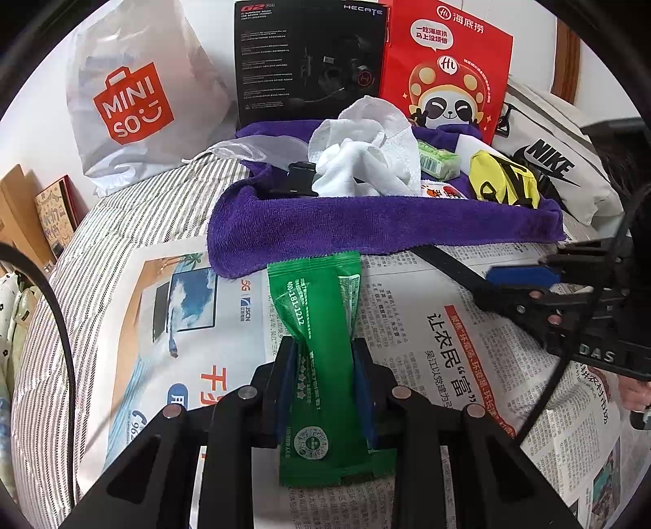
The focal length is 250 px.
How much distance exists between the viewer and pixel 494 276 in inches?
5.97

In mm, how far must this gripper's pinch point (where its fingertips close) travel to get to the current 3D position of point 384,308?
45

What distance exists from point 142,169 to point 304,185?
26.1cm

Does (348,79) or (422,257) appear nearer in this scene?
(422,257)

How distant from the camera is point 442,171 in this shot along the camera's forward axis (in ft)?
0.786

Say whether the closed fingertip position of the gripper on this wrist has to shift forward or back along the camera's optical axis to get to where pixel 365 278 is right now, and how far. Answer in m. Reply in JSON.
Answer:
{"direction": "forward", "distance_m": 0.028}

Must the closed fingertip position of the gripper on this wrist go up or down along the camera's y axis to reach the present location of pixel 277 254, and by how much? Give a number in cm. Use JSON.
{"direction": "up", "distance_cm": 5.3}

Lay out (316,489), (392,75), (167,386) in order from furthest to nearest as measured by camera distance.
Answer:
(392,75) > (167,386) > (316,489)

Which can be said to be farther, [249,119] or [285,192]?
[249,119]

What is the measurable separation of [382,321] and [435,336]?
34 millimetres

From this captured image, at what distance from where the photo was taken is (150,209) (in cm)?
21.4

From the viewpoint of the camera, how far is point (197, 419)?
0.220 feet

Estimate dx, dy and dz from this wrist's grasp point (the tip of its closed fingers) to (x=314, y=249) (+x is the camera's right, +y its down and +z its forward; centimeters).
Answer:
(-0.4, -5.7, 3.4)

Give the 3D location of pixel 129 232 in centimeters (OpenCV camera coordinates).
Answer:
(-19.3, -5.1, 19.3)

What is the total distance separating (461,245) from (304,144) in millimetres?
193

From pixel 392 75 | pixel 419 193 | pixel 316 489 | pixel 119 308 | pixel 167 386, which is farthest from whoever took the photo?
pixel 392 75

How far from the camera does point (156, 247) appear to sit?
0.176 meters

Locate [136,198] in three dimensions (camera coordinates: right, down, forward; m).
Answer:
(-0.227, -0.103, 0.231)

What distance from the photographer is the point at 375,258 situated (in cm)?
17.0

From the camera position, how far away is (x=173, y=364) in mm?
116

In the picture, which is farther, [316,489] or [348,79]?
[348,79]

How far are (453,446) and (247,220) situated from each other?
0.155m

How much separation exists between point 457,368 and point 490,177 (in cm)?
19.1

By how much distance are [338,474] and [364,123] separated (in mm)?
270

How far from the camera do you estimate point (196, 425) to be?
0.212 ft

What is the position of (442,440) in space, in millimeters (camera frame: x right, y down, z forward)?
(40, 52, 64)

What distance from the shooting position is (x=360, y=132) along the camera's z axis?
0.206 m
